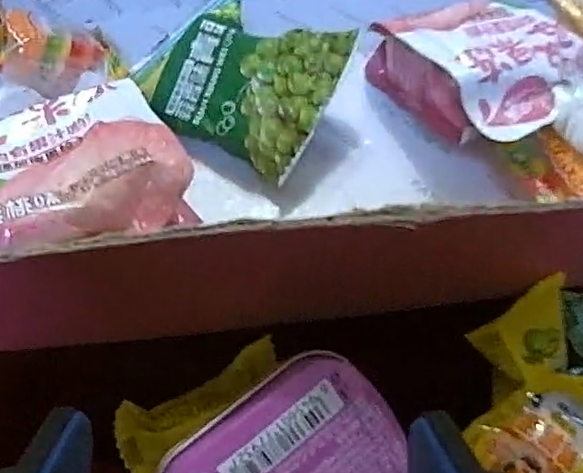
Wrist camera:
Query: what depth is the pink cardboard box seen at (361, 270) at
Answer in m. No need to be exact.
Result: 0.12 meters
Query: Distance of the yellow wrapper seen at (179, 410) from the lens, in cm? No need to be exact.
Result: 13 centimeters
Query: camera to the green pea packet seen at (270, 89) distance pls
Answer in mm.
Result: 162 millimeters
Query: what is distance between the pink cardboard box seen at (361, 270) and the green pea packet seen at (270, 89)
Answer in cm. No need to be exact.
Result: 7 centimeters
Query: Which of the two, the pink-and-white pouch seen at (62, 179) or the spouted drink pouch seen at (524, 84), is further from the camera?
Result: the spouted drink pouch
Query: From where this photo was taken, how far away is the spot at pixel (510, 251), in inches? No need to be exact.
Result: 5 inches
